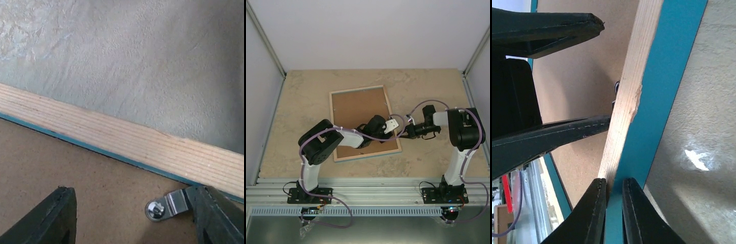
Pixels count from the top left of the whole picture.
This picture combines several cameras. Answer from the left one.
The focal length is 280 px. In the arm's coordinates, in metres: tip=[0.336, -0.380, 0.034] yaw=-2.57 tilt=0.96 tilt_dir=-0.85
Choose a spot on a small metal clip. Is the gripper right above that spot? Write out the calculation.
Small metal clip: pixel (166, 207)
Where the gripper would land: (142, 209)
Gap right in the image ~ 0.010 m
Gap up in the image ~ 0.001 m
Image right, in the arm's axes = (cos(yaw), sin(yaw)) = (cos(-2.57), sin(-2.57)) = (-0.841, -0.541)
Image up, in the arm's axes = (-sin(yaw), cos(yaw)) = (0.541, -0.841)
Move = gap right * image right + gap up * image up = 0.010 * (-0.841, -0.541) + 0.001 * (0.541, -0.841) = (-0.008, -0.006) m
New position = tip + move = (0.336, -0.380) + (-0.008, -0.006) = (0.328, -0.386) m
Distance to move = sqrt((-0.008)**2 + (-0.006)**2) = 0.010 m
Lined up (within 0.02 m)? 0.010 < 0.02, so yes
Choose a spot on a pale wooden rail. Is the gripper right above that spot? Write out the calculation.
Pale wooden rail: pixel (116, 137)
Where the gripper would land: (142, 209)
Gap right in the image ~ -0.008 m
Gap up in the image ~ 0.028 m
Image right, in the arm's axes = (cos(yaw), sin(yaw)) = (cos(-2.57), sin(-2.57)) = (-0.841, -0.541)
Image up, in the arm's axes = (-sin(yaw), cos(yaw)) = (0.541, -0.841)
Move = gap right * image right + gap up * image up = -0.008 * (-0.841, -0.541) + 0.028 * (0.541, -0.841) = (0.022, -0.019) m
New position = tip + move = (0.336, -0.380) + (0.022, -0.019) = (0.358, -0.399) m
Distance to move = sqrt(0.022**2 + (-0.019)**2) = 0.029 m
Lined up (within 0.02 m)? 0.029 >= 0.02, so no
